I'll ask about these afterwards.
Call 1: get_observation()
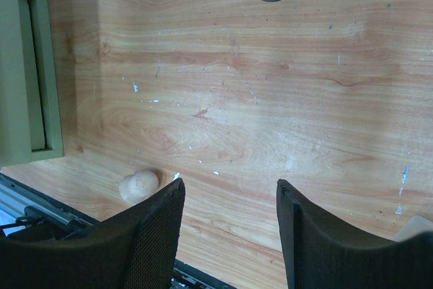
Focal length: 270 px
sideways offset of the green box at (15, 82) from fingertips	Left 11.2 inches.
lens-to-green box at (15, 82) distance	13.5 inches.
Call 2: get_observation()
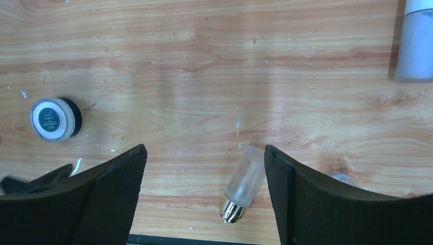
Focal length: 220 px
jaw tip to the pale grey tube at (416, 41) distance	9.6 inches.
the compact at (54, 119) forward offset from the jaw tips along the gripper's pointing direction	4.6 inches.
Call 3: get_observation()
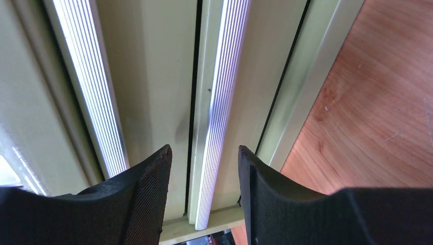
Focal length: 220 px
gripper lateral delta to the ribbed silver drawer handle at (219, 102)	Right 0.4 inches.
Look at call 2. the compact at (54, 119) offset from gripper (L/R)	Left 8.7 inches.
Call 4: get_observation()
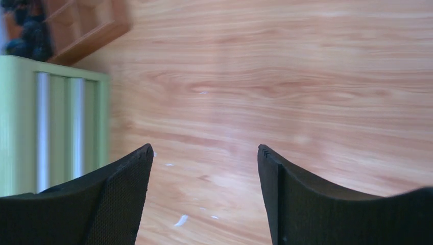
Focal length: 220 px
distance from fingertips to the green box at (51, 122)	14.7 inches.
